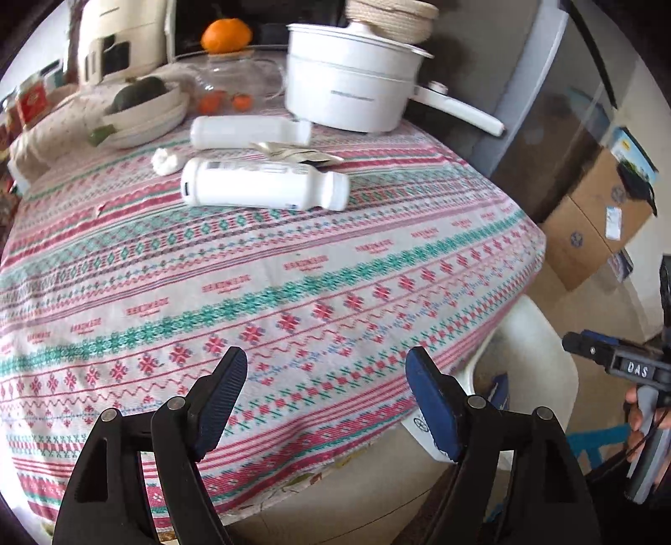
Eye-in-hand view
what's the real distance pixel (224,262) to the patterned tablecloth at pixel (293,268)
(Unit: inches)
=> 2.4 in.
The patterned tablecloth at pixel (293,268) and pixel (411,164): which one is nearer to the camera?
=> The patterned tablecloth at pixel (293,268).
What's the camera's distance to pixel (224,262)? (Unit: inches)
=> 8.4 in.
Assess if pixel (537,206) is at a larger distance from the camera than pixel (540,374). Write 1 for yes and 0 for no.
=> 1
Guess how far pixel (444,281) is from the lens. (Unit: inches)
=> 9.6 in.
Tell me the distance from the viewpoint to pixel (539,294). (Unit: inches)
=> 29.3 in.
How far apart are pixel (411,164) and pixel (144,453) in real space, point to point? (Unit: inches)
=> 18.4 in.
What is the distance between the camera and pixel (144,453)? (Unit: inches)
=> 4.4 in.
